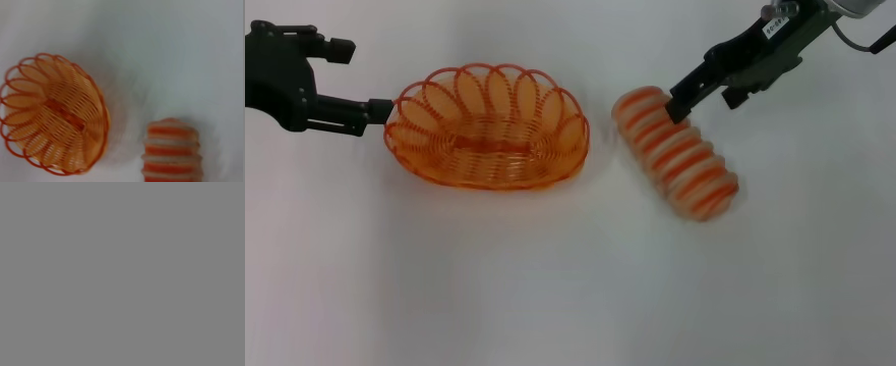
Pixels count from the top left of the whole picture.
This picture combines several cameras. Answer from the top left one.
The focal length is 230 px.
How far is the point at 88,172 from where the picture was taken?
289 millimetres

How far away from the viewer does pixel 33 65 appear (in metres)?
0.308

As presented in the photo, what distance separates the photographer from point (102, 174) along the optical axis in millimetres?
281

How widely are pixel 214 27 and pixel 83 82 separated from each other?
0.547 ft

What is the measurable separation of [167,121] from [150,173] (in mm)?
55

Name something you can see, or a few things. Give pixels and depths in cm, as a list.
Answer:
- basket [53,114]: 30.5 cm

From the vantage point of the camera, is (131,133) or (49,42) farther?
(49,42)

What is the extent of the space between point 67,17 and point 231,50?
0.242 metres

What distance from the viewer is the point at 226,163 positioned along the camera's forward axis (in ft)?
0.758

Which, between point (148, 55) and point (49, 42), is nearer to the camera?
point (148, 55)

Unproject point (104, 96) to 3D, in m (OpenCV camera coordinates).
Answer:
(-0.026, 0.007, 0.302)

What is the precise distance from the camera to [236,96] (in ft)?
0.787

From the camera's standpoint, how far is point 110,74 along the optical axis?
1.006 ft

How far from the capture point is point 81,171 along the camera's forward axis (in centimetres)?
25.2

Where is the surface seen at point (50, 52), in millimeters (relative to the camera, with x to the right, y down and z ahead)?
(-115, -60, 359)

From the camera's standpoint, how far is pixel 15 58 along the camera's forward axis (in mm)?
388

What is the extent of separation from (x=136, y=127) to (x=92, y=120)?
0.054m
